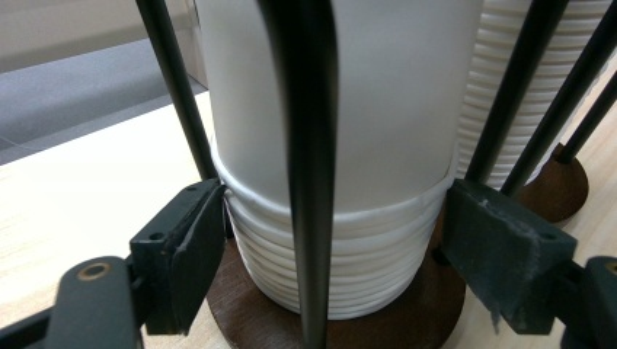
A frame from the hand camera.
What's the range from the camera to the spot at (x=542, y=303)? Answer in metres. About 0.064 m from the camera.
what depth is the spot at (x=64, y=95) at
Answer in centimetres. About 153.3 cm.
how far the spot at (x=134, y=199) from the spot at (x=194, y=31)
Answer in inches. ~56.0 in
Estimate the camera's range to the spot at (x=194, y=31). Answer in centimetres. The camera is 137.3 cm from the spot at (x=194, y=31).
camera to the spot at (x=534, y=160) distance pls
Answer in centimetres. The spot at (x=534, y=160) sits about 11.7 cm away.
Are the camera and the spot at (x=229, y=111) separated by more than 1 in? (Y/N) Y
